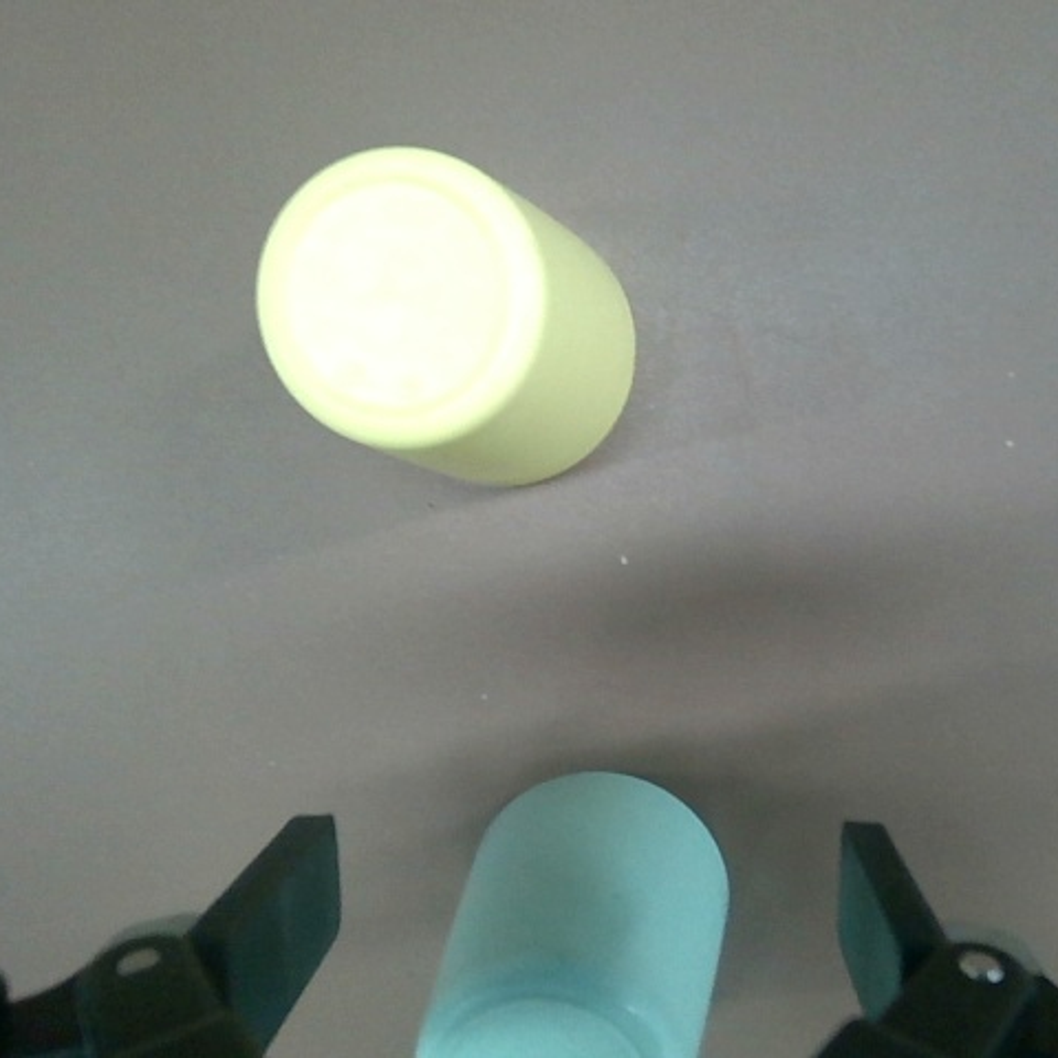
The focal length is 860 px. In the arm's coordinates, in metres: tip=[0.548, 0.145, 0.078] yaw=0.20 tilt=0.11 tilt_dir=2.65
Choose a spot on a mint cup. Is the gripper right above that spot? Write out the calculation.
Mint cup: pixel (594, 915)
Going straight down, the gripper lands at: (637, 724)
Error right in the picture ≈ -0.004 m
Error up in the picture ≈ -0.025 m
Picture right, in the arm's axes = (cos(yaw), sin(yaw)) = (cos(0.20), sin(0.20)) = (0.980, 0.199)
Picture up, in the arm's axes = (-sin(yaw), cos(yaw)) = (-0.199, 0.980)
Move = error right × picture right + error up × picture up = -0.004 × (0.980, 0.199) + (-0.025) × (-0.199, 0.980) = (0.001, -0.025) m
Target = tip + move = (0.548, 0.145) + (0.001, -0.025) = (0.549, 0.120) m
Length of the move = √(0.001² + (-0.025)²) = 0.025 m
Lined up (within 0.02 m)? 0.025 ≥ 0.02, so no
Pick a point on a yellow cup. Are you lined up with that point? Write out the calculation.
Yellow cup: pixel (439, 309)
Going straight down, the gripper lands at: (637, 724)
Error right in the picture ≈ -0.027 m
Error up in the picture ≈ 0.102 m
Picture right, in the arm's axes = (cos(yaw), sin(yaw)) = (cos(0.20), sin(0.20)) = (0.980, 0.199)
Picture up, in the arm's axes = (-sin(yaw), cos(yaw)) = (-0.199, 0.980)
Move = error right × picture right + error up × picture up = -0.027 × (0.980, 0.199) + 0.102 × (-0.199, 0.980) = (-0.047, 0.095) m
Target = tip + move = (0.548, 0.145) + (-0.047, 0.095) = (0.501, 0.240) m
Length of the move = √((-0.047)² + 0.095²) = 0.106 m
Lined up (within 0.02 m)? 0.106 ≥ 0.02, so no
